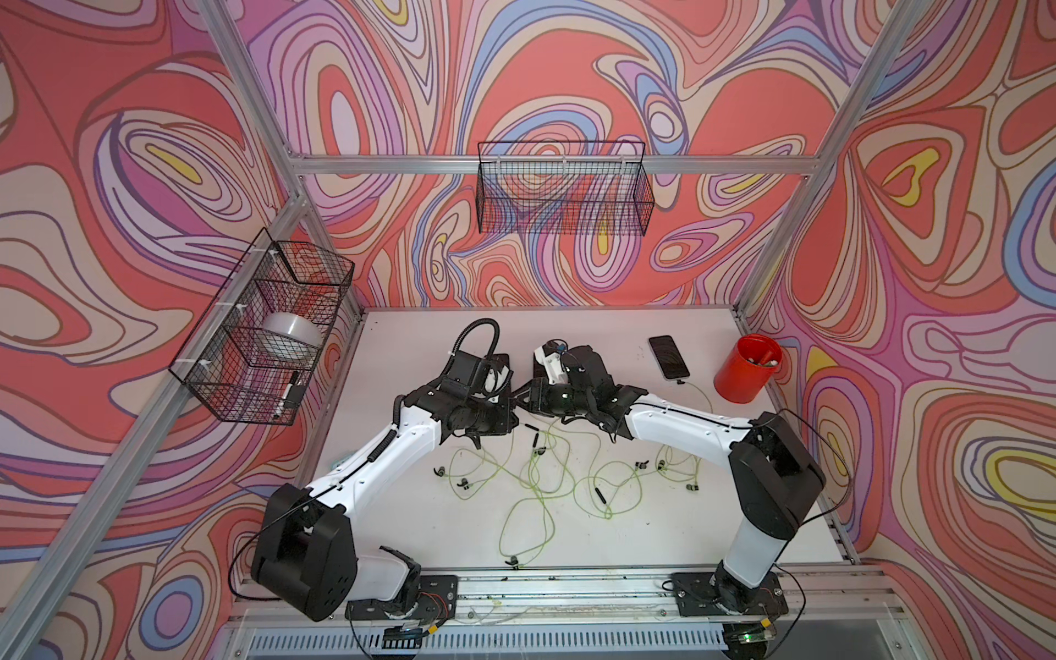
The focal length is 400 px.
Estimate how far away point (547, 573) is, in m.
0.788
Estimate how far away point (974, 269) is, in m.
0.602
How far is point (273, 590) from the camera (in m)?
0.429
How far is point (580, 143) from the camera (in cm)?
90.9
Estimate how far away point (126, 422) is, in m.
0.559
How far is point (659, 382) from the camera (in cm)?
106.0
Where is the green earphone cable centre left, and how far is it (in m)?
(522, 562), 0.796 m
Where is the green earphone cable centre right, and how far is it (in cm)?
(593, 476), 89.9 cm
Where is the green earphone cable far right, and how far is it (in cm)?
(691, 484), 88.6 cm
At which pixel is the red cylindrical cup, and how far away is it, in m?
(753, 359), 1.013 m
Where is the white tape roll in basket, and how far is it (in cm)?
(296, 326), 75.4 cm
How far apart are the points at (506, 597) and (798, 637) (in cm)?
51.3
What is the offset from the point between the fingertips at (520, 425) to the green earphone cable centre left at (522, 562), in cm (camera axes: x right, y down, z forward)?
0.6, 26.4, -3.0
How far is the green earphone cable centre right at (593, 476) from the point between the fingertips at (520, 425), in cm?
21.8
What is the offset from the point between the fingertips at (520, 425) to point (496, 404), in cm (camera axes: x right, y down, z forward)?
-4.1, -5.4, -7.7
